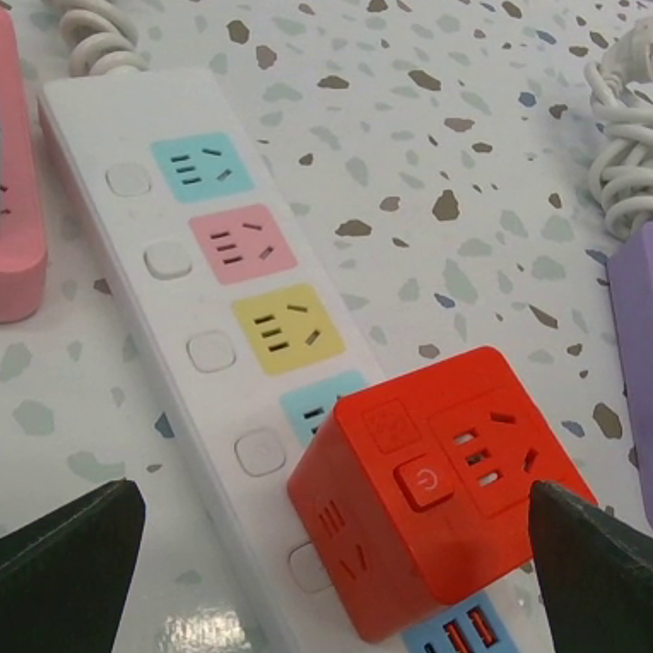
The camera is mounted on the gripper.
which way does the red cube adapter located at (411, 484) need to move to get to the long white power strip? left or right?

left

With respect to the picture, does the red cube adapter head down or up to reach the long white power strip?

up

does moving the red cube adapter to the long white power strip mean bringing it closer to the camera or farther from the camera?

farther

